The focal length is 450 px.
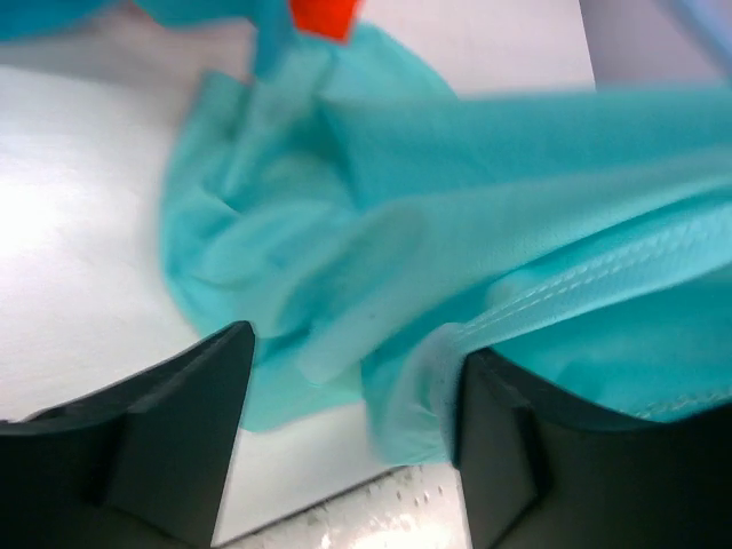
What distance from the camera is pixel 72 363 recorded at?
28.9cm

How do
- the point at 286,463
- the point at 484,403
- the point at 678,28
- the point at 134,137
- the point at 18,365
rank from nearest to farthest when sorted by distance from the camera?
the point at 484,403, the point at 18,365, the point at 134,137, the point at 286,463, the point at 678,28

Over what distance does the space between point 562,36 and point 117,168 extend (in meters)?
0.579

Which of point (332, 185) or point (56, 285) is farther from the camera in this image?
point (332, 185)

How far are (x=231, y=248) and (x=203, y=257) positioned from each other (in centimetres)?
2.1

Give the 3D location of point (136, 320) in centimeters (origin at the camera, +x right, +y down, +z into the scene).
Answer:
(-15.7, 2.8, 31.0)

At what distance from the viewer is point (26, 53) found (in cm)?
29.4

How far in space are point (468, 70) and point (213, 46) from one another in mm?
281

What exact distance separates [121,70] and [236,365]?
0.297 metres

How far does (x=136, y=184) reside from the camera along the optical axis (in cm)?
31.9

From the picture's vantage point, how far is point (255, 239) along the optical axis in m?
0.324

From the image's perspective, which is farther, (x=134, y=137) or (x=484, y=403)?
(x=134, y=137)

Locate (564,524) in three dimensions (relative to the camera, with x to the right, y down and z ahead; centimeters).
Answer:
(3.0, 3.6, 6.6)

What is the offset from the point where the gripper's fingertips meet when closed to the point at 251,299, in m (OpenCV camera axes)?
(-0.072, -0.005, 0.165)

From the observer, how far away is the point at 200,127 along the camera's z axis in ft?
1.103

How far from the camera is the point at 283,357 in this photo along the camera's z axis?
1.035ft

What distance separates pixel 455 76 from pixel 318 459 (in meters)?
0.413

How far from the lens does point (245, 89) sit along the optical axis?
13.83 inches

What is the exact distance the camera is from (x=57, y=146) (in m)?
0.297

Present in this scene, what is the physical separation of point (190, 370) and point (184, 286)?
23.9 centimetres

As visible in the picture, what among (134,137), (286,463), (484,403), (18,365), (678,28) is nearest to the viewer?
(484,403)

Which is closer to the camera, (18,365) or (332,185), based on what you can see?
(18,365)

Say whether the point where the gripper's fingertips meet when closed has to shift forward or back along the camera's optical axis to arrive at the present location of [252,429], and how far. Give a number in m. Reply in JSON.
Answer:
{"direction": "forward", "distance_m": 0.188}

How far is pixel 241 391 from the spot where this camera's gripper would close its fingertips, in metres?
0.038

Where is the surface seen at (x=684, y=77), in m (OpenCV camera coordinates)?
(0.411, -0.259, 0.561)

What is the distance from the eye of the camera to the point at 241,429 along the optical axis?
336 mm

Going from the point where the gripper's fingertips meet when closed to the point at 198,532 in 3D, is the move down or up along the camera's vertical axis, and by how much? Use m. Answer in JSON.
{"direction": "down", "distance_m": 0.040}
